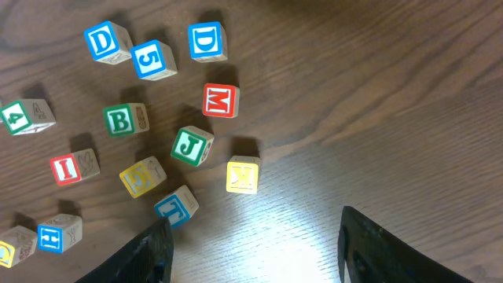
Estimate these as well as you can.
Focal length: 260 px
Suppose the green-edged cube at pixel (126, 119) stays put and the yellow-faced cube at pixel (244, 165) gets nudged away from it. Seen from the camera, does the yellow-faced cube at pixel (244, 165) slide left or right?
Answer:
Right
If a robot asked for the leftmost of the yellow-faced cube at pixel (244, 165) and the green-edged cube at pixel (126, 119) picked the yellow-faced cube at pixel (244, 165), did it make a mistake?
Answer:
Yes
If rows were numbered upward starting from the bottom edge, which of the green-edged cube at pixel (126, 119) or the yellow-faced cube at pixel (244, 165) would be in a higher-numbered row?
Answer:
The green-edged cube
